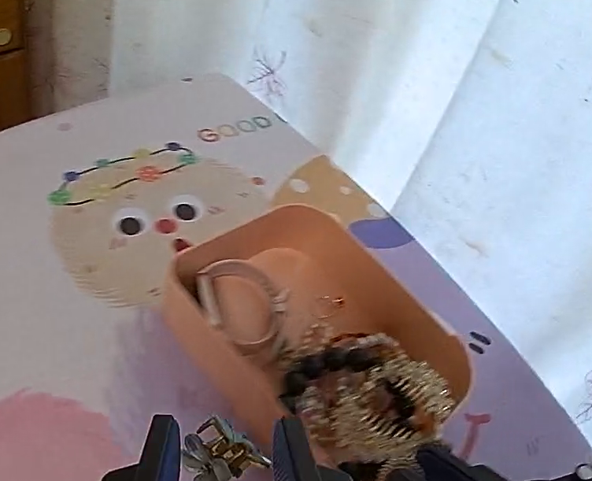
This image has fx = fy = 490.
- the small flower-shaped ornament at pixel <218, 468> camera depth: 11.5cm.
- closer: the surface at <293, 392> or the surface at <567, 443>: The surface at <293, 392>.
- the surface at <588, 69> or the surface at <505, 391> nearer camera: The surface at <588, 69>.
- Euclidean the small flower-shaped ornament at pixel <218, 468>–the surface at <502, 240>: 31.0cm.
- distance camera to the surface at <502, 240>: 35.8cm.
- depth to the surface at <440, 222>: 40.0cm.
